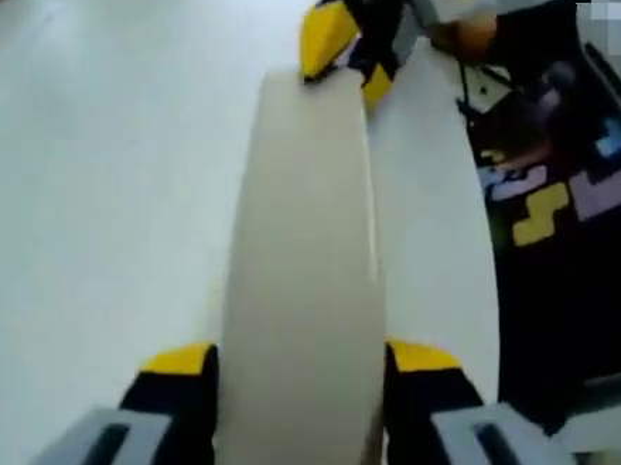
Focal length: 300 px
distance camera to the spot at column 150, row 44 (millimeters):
208
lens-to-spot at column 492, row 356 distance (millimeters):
156
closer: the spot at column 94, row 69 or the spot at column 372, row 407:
spot at column 372, row 407
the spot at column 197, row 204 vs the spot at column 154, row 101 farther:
spot at column 154, row 101
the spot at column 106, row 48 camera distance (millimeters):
197
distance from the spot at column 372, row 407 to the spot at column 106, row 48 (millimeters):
342
